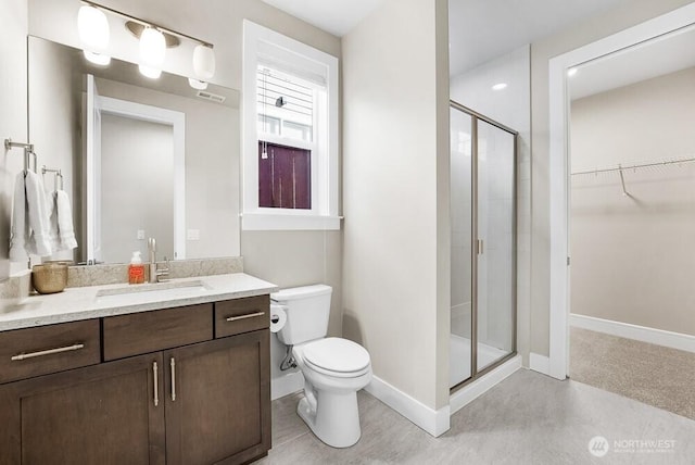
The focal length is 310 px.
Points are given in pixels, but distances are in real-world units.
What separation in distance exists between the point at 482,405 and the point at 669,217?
2.73 meters

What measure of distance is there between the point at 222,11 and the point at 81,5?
71 centimetres

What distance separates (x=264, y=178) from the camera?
2141 millimetres

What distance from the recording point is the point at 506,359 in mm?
2537

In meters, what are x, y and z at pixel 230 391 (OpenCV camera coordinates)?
(-0.54, 0.73, 1.43)

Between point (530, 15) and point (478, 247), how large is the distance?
171 cm

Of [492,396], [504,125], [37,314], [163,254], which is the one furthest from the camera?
[504,125]

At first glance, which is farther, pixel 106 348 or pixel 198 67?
pixel 198 67

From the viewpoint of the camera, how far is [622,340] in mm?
3152

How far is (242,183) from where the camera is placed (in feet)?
6.58

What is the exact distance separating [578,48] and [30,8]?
332cm

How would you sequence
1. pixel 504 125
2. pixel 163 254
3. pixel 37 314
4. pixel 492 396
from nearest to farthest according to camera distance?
1. pixel 37 314
2. pixel 163 254
3. pixel 492 396
4. pixel 504 125

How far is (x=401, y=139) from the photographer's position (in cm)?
195

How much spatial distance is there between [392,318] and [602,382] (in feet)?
5.57

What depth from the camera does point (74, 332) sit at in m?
1.09

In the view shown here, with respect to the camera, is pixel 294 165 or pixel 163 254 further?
pixel 294 165

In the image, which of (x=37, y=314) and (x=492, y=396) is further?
(x=492, y=396)

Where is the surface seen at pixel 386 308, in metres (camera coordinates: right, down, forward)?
(0.26, 0.51, 2.09)

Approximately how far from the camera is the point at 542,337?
97.7 inches

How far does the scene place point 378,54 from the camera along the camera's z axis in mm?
2104

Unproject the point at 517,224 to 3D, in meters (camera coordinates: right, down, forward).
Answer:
(1.45, -0.07, 2.65)

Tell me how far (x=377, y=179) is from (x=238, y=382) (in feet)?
4.79

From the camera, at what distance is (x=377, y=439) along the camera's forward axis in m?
1.71
